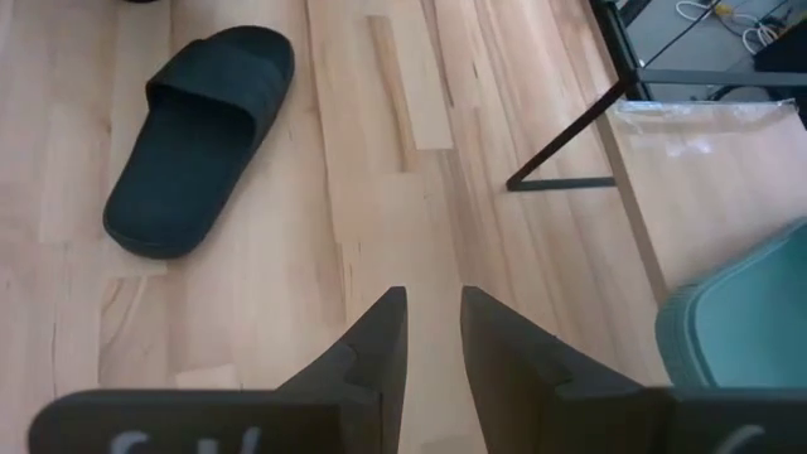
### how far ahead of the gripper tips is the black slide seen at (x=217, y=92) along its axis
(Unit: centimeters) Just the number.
24.8

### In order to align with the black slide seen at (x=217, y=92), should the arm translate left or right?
left

